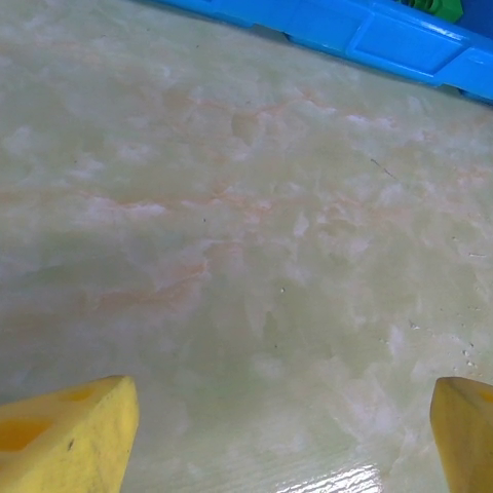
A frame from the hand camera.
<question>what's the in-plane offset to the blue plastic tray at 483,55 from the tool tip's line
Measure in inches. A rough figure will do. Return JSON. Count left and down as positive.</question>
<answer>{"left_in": -5, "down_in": -2}</answer>
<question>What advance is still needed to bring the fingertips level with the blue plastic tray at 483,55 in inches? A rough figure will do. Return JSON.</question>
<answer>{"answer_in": 8}</answer>
